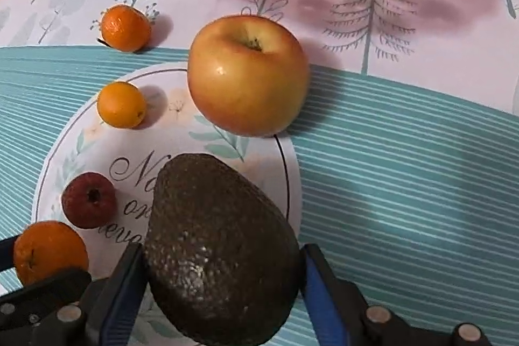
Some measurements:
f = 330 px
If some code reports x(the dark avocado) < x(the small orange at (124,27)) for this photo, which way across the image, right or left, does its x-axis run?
left
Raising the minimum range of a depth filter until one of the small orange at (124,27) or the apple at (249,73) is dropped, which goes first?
the apple
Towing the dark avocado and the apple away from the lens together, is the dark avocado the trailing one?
yes
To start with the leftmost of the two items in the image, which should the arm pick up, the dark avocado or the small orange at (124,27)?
the small orange
